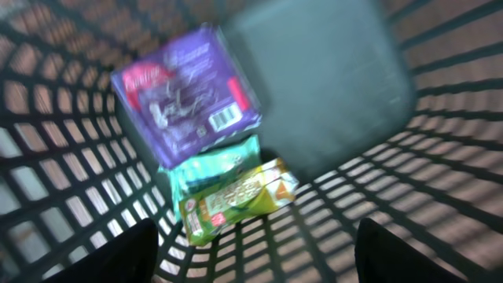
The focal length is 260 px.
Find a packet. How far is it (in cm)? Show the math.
Position in the image: (244, 199)
Endpoints: (185, 226), (292, 175)
Span in the image = sqrt((292 - 185)**2 + (226 - 175)**2) = 119 px
True span ~ 13.5 cm
Distance from the camera = focal length * true span / span in the image = 260 * 13.5 / 119 = 29.5 cm
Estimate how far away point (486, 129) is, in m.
0.232
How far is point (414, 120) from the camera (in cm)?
32.4
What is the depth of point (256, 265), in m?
0.238
